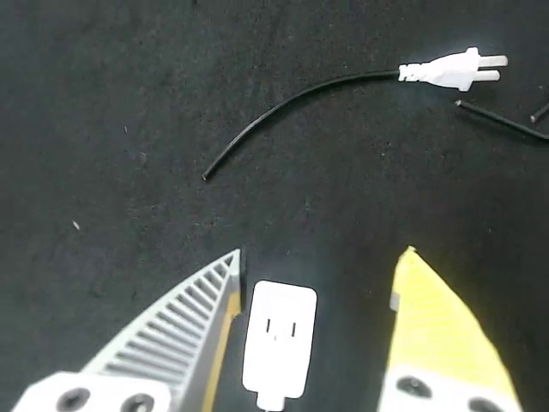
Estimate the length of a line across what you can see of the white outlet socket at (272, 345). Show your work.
Actual span ~ 2.9 cm
Endpoints: (245, 342), (311, 351)
Span in the image = sqrt((311 - 245)**2 + (351 - 342)**2) = 67 px
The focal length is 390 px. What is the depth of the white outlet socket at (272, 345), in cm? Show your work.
Depth = focal length * actual span / span in the image = 390 * 2.9 / 67 = 16.9 cm
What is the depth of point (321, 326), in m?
0.195
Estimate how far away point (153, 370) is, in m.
0.081
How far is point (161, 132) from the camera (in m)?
0.215
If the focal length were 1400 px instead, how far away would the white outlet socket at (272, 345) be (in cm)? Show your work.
Depth = focal length * actual span / span in the image = 1400 * 2.9 / 67 = 60.6 cm
